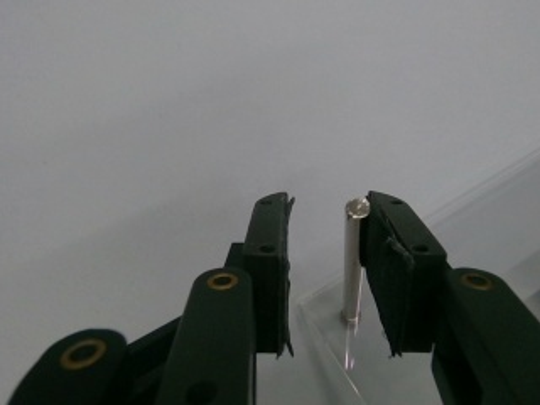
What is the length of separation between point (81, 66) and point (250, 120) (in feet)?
0.309

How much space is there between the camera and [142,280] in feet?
0.484

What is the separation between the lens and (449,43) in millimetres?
207

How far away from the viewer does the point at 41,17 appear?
0.688 ft

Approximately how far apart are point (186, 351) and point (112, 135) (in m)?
0.146

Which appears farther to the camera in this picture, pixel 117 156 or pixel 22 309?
pixel 117 156

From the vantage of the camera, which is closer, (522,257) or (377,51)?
(522,257)

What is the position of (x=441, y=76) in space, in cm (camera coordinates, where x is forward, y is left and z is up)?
(19.5, -9.4, 6.9)

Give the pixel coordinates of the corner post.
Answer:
[351, 262]

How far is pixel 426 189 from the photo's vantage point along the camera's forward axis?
0.166 metres

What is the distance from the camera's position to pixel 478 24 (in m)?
0.214

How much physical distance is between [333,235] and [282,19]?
0.135 meters

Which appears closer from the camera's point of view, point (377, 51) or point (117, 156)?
point (117, 156)

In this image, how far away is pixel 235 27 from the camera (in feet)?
0.685

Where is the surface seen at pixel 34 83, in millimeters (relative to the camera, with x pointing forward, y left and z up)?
(190, 118, 60)

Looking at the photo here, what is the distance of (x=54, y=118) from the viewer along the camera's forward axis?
0.592ft

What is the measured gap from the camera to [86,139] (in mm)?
176

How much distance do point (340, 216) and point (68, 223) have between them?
0.115m
